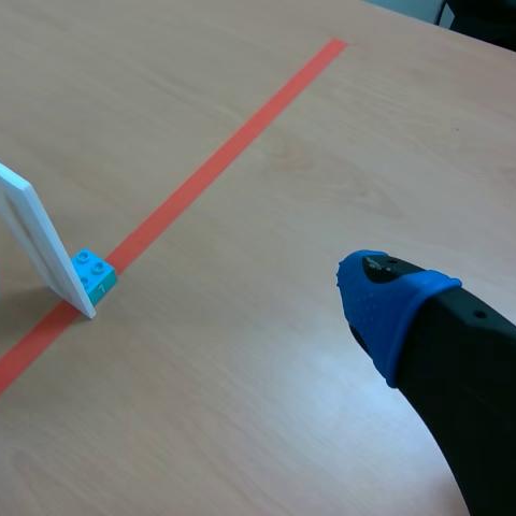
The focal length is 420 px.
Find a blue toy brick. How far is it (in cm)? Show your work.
Position in the image: (97, 274)
Endpoints: (83, 248), (105, 292)
Apparent size = √((105 − 83)² + (292 − 248)²) = 49 px
Physical size ≈ 3.9 cm
Depth = focal length × physical size ÷ apparent size = 420 × 3.9 ÷ 49 = 33.4 cm
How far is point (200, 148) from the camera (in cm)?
41.1
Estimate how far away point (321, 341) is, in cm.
31.1
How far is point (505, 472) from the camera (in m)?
0.065
